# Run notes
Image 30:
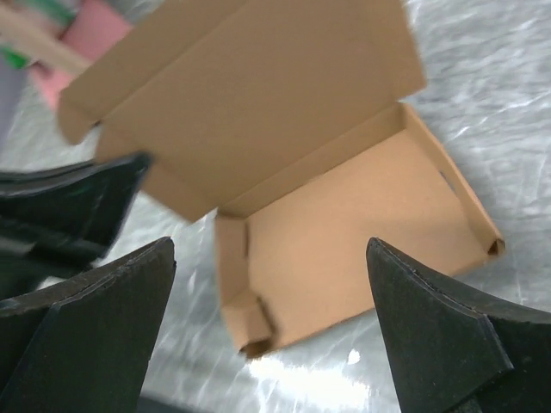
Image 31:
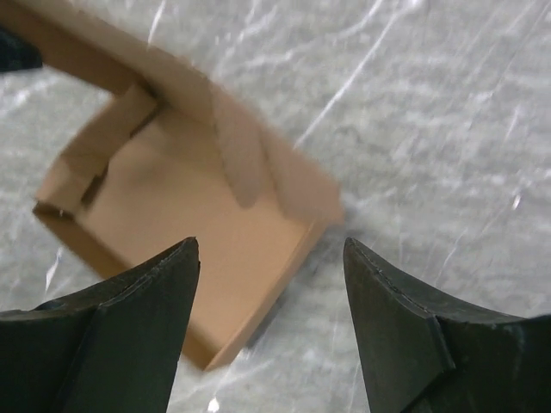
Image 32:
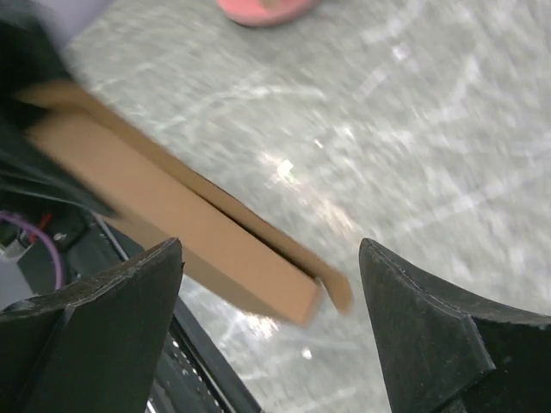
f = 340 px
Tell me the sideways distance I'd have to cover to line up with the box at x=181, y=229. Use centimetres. left: 5.5
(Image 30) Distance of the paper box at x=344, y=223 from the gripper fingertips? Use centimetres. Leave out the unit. 16.2
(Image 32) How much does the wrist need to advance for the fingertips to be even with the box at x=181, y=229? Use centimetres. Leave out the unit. 3.6
